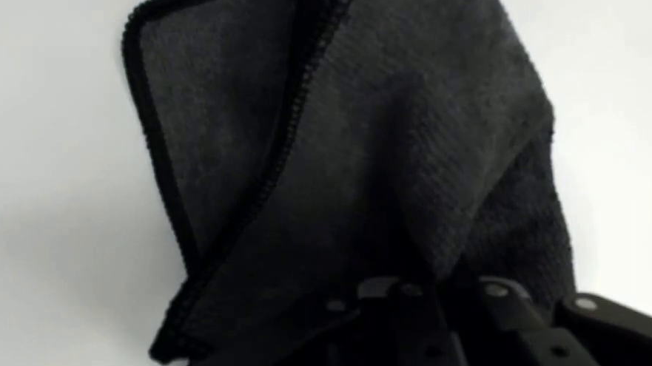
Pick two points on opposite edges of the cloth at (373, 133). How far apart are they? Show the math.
Real size ≈ 12.5 cm
Edge pixels: (153, 165), (551, 108)
Size in the image = √((551 - 153)² + (165 - 108)²) = 402 px
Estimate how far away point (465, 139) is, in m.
0.138
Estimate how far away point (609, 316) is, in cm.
11.6
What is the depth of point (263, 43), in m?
0.181
